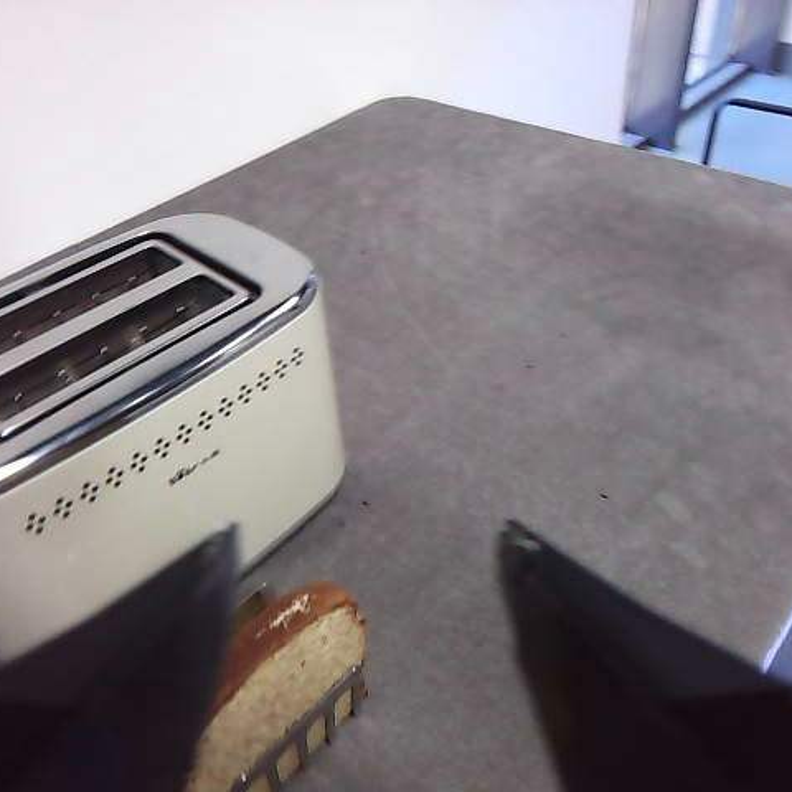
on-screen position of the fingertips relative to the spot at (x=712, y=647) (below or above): above
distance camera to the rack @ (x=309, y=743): 392 mm
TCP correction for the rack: 32 mm left / 235 mm down
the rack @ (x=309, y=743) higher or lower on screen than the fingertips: lower
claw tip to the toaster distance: 251 mm
